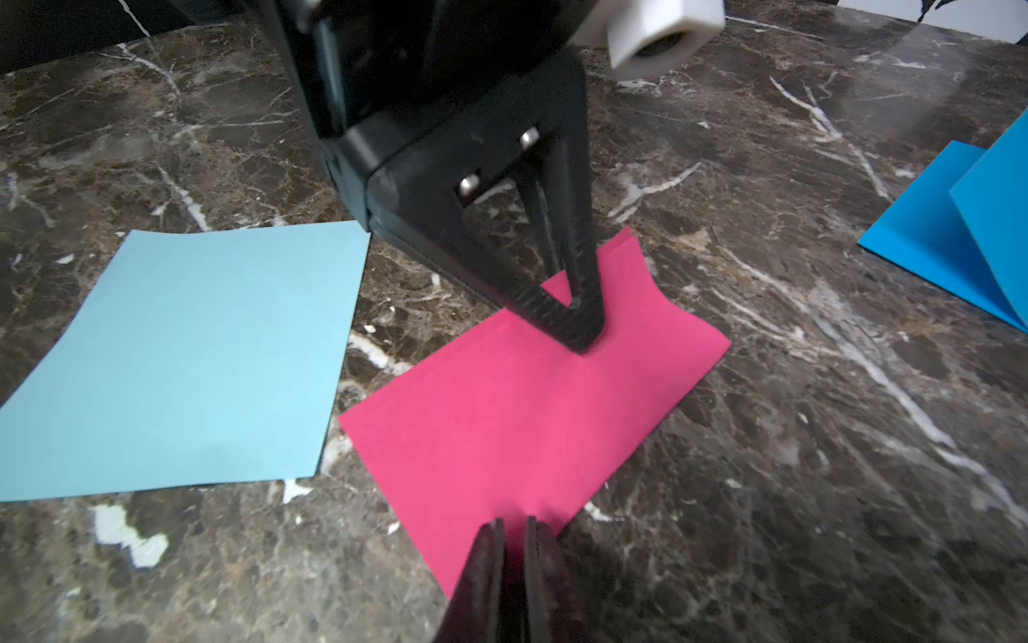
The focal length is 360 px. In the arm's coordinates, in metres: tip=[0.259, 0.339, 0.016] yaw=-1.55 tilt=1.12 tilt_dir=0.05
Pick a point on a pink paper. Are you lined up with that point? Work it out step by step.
Pink paper: at (500, 434)
Spot straight below the gripper: (512, 541)
Offset right in the image: about -0.003 m
Offset up in the image: about 0.026 m
Image right, in the arm's axes = (cos(yaw), sin(yaw)) = (cos(-1.55), sin(-1.55)) = (0.021, -1.000)
Image up, in the arm's axes = (-sin(yaw), cos(yaw)) = (1.000, 0.021)
Move = offset right * image right + offset up * image up = -0.003 * (0.021, -1.000) + 0.026 * (1.000, 0.021) = (0.026, 0.004) m
Goal = tip + move = (0.259, 0.339) + (0.026, 0.004) = (0.285, 0.343) m
Length of the move = sqrt(0.026^2 + 0.004^2) = 0.026 m
Lined up (within 0.02 m)? 0.026 >= 0.02, so no
